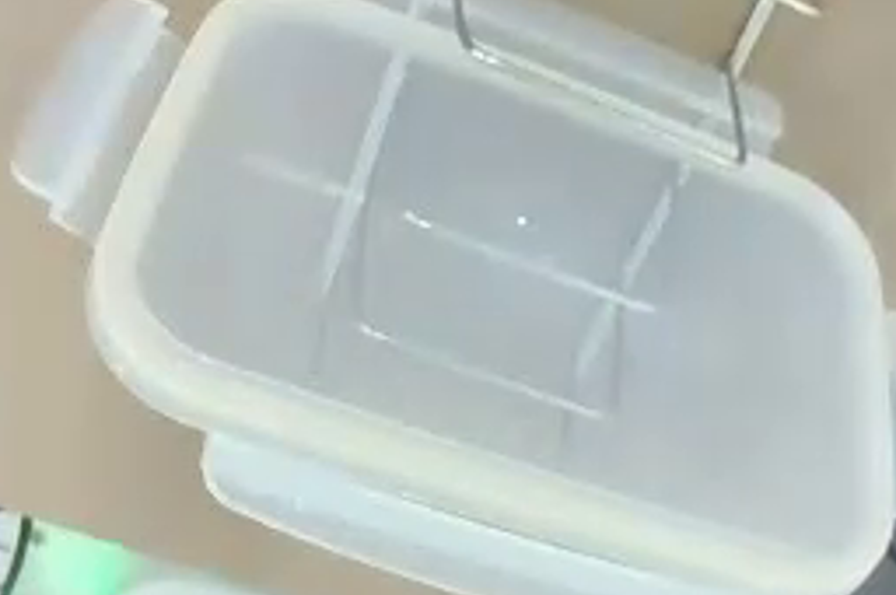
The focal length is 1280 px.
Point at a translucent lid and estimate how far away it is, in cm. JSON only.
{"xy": [404, 264], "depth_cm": 27.1}
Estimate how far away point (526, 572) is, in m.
0.246
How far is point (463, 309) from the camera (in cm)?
27.0
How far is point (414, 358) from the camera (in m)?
0.255
